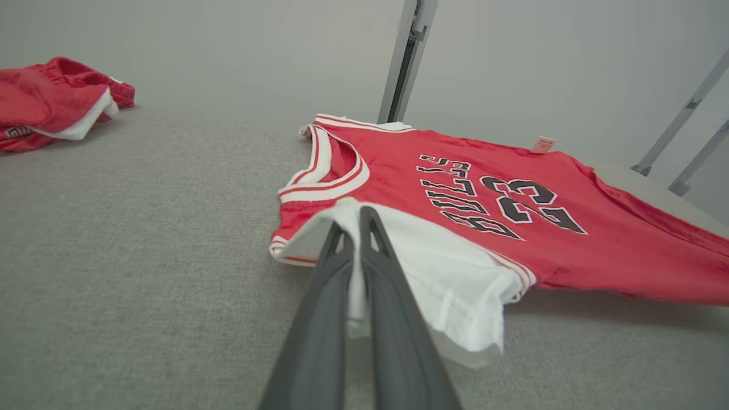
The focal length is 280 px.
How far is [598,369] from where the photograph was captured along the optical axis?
176mm

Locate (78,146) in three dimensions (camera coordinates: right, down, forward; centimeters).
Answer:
(-28.7, -5.3, 26.9)

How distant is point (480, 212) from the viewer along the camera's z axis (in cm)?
27.3

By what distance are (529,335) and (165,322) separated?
23.0 cm

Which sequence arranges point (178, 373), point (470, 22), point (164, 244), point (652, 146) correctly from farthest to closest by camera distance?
point (652, 146), point (470, 22), point (164, 244), point (178, 373)

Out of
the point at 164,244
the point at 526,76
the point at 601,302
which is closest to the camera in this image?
the point at 164,244

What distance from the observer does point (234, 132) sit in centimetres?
34.5

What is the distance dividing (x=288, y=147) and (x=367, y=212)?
257 mm

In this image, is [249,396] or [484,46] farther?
[484,46]

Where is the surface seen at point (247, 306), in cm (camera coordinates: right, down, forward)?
(-6.9, 6.6, 16.9)

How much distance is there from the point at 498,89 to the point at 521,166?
50.1 cm

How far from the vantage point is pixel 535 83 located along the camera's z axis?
2.558 ft

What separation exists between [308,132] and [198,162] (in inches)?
5.13

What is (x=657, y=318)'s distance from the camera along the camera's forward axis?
0.219 meters

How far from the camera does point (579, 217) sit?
0.289 metres

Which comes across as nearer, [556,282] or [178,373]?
[178,373]

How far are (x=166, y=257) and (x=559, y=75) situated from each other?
997 millimetres

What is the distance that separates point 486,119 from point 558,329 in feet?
2.497

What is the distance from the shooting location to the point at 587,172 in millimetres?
397

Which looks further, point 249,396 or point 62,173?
point 62,173

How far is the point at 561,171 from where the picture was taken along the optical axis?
395 mm

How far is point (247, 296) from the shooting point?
17.3 centimetres

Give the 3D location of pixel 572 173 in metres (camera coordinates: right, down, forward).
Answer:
(0.309, -0.035, 0.393)
